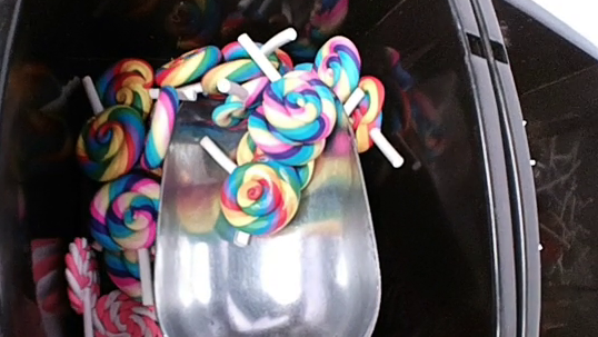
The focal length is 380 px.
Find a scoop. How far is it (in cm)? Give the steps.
Location: (271, 316)
Edge pixels: (156, 284), (379, 297)
Apparent size = √((379 - 156)² + (297 - 284)²) = 223 px
True size ≈ 5.8 cm
Distance from the camera = focal length × true size / apparent size = 380 × 5.8 / 223 = 9.9 cm
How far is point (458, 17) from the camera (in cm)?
9.3
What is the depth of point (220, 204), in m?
0.12
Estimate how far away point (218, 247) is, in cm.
11.0
